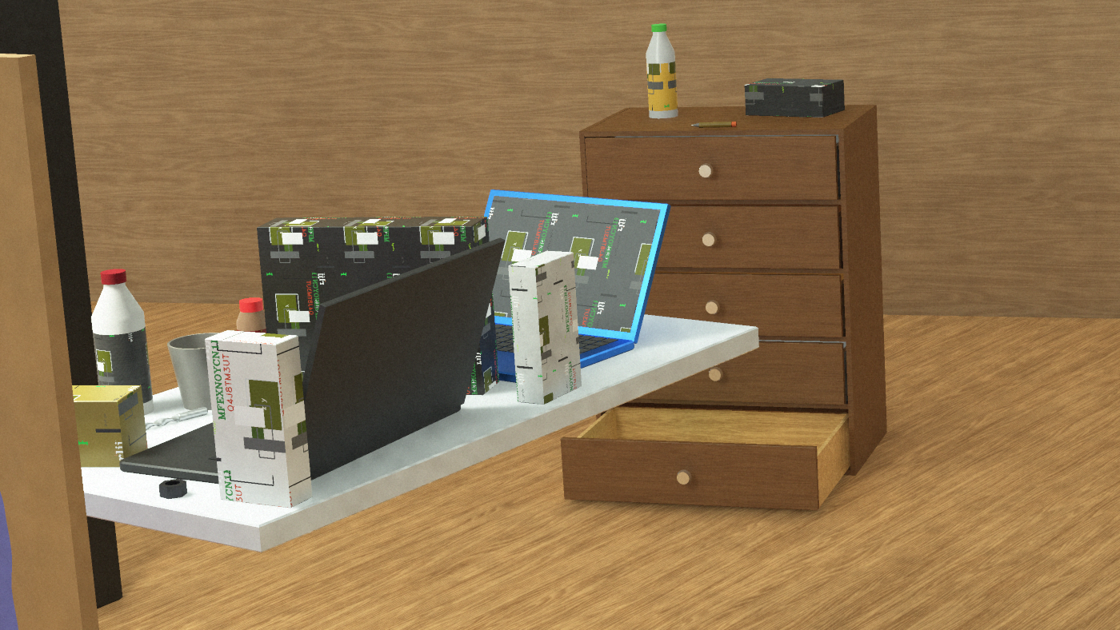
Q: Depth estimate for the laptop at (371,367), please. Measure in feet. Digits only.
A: 9
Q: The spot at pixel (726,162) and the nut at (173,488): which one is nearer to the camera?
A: nut at (173,488)
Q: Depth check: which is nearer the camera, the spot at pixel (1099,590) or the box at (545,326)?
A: box at (545,326)
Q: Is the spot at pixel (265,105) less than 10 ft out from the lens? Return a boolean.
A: false
